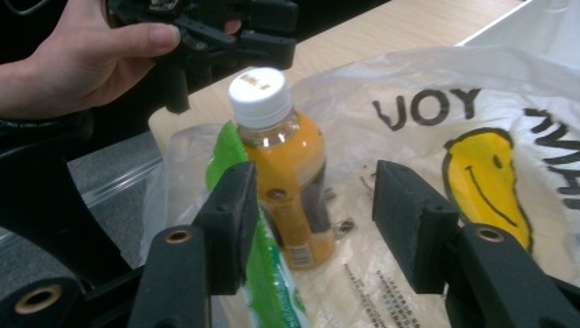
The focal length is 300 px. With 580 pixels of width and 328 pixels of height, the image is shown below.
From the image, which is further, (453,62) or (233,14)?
(233,14)

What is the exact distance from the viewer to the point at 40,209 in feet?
1.071

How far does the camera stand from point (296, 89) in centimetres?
23.4

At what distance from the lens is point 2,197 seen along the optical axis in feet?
0.951

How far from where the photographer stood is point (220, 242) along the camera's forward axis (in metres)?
0.072

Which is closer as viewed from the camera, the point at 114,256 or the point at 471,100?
the point at 471,100

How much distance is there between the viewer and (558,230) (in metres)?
0.150

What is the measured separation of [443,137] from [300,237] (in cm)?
14.1

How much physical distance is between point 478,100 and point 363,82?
0.076 m

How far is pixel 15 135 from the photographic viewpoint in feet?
0.862

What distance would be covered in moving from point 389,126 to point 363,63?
0.058m

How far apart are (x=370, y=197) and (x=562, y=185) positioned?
0.472ft

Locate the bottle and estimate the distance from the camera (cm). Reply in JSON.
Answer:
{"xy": [285, 149], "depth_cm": 15.4}

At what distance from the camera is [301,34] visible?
1345 millimetres

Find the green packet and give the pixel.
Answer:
(264,272)

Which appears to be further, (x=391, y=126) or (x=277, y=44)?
(x=391, y=126)

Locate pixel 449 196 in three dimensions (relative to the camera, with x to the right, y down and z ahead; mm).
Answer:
(140, 28, 260)

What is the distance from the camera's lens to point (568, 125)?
161mm

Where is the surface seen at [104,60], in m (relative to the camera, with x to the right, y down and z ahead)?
(-0.132, -0.074, 0.210)
